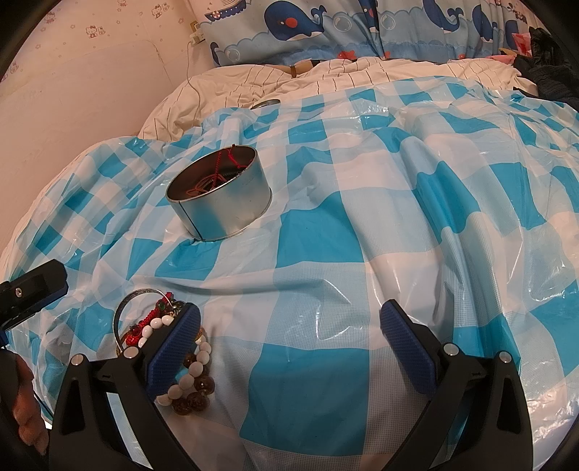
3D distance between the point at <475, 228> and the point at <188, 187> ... 255mm
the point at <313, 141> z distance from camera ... 286mm
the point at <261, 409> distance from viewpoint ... 83mm
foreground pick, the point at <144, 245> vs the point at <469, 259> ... the point at <469, 259>
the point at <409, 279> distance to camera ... 105mm
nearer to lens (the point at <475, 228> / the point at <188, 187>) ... the point at <475, 228>
